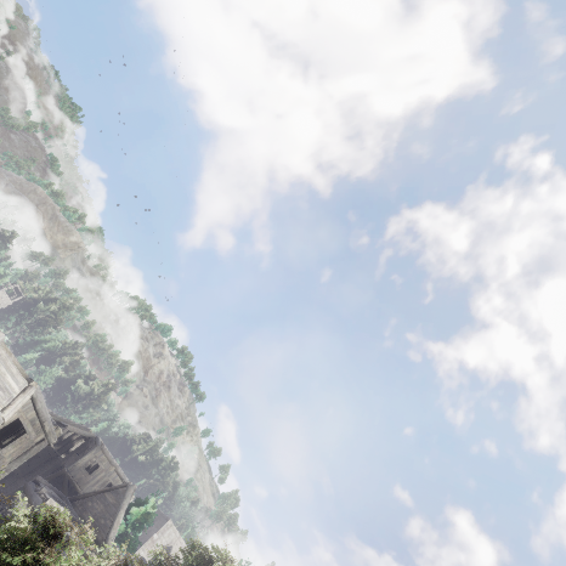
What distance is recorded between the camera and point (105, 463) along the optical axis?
3349 cm

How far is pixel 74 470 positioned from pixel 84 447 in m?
2.42

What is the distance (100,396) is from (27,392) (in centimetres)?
6377

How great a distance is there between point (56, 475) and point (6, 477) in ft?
23.3

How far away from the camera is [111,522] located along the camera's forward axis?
71.4 feet

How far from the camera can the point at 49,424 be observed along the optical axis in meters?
16.6

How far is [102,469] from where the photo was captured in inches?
1311

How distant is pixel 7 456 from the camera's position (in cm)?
1576

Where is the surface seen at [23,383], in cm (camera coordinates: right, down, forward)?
(-1029, 400, 1600)

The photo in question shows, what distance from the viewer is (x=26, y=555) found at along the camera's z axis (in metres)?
7.36

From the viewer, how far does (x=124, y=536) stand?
36.4 meters

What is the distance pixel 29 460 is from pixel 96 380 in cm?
3630

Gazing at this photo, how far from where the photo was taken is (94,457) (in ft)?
108

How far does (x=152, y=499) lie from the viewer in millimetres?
37987

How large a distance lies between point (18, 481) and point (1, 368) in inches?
977

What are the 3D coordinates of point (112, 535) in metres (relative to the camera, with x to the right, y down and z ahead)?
(-8.94, 13.25, 20.82)

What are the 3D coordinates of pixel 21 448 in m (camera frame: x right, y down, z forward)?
(-10.41, 6.62, 16.03)
